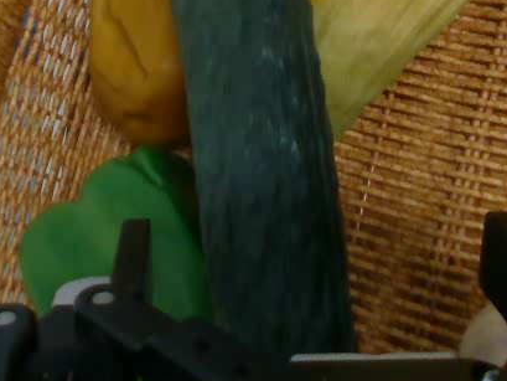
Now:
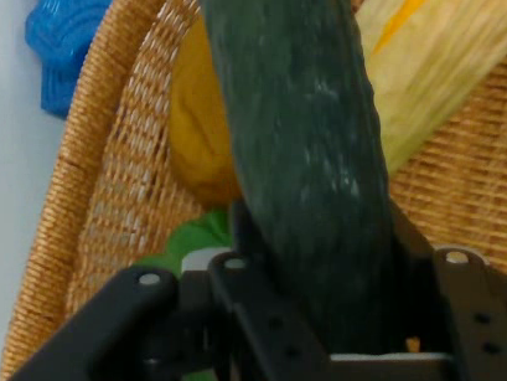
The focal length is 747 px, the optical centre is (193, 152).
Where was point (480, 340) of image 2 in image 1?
on the gripper
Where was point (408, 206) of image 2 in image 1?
[380, 147]
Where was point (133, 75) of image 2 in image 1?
out of view
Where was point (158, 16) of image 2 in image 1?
out of view
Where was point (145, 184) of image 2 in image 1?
[61, 118]
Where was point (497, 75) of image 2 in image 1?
out of view
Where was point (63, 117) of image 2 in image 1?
out of view
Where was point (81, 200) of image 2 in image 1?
out of view
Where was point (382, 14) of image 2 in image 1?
out of view
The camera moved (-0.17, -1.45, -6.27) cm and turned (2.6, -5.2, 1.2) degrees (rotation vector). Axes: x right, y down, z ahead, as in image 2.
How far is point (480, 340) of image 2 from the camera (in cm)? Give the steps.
Same point in image 1: it moves with the camera, so can't triangulate
Depth ≈ 11.3 cm
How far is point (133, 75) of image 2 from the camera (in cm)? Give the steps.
Same point in image 1: out of view, so can't triangulate
Depth ≈ 34.4 cm
